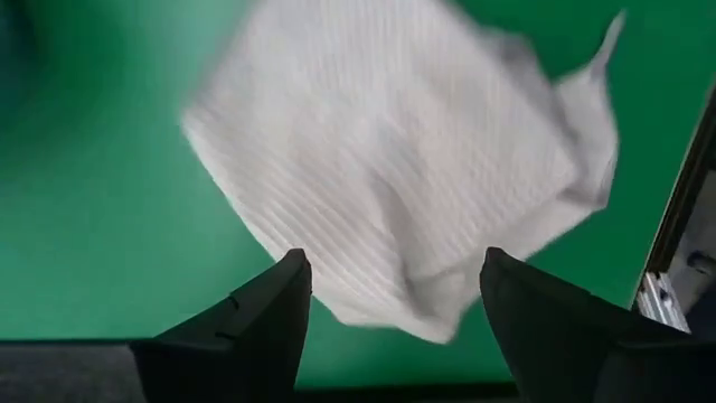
**Depth to the spot at (x=248, y=48), please. Report lengths in mm. Number only.**
211

**Calculate the distance from the spot at (x=561, y=331) to the spot at (x=248, y=48). Report lengths in mm. Number only.**
211

**Give me the direct distance from the spot at (x=463, y=352) to the spot at (x=619, y=153). Report lengths in mm. Number only.**
198

